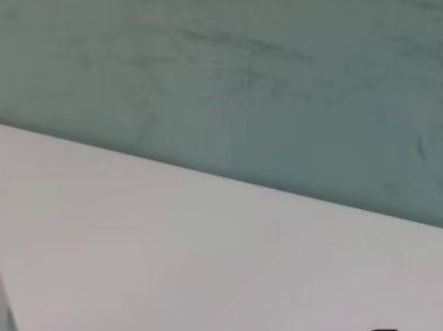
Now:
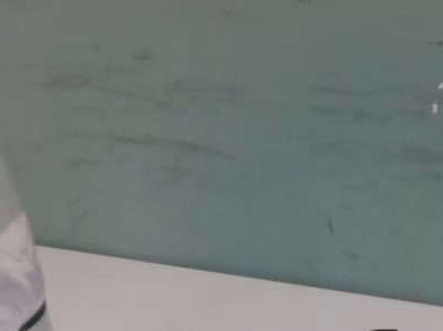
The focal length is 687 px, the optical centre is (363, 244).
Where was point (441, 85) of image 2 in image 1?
out of view
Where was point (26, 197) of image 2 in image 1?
[95, 97]
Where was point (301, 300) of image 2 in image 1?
[380, 233]
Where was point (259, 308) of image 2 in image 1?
[331, 239]
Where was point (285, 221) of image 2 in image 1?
[367, 139]
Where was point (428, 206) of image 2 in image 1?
out of view
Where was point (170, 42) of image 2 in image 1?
out of view
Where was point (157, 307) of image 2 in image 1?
[221, 229]
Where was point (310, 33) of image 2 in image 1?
out of view
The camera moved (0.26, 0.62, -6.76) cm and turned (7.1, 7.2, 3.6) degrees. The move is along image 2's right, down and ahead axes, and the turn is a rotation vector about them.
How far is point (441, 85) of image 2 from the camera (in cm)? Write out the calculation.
Same point in image 1: out of view, so can't triangulate
Depth by eye ≈ 40.1 cm
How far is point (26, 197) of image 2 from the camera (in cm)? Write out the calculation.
Same point in image 1: (95, 97)
Lens distortion: too large to triangulate
Depth by eye ≈ 61.5 cm
